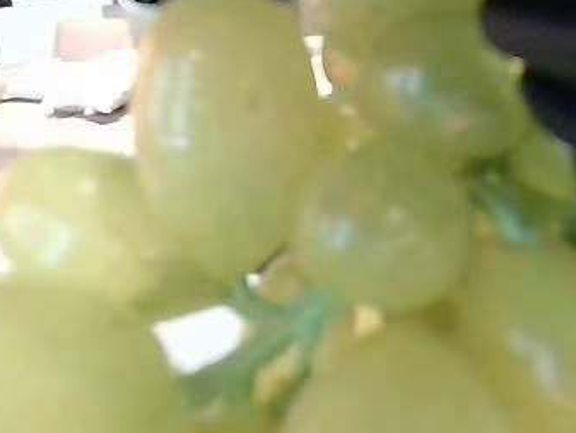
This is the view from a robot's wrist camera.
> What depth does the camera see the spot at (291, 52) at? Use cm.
~6.0 centimeters.
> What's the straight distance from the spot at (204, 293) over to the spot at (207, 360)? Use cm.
~1.8 centimeters.
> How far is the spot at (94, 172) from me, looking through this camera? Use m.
~0.063 meters.
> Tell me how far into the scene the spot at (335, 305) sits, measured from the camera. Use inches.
~2.4 inches.
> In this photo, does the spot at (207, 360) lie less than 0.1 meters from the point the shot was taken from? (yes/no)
Yes.
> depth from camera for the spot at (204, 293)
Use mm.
~62 millimeters.
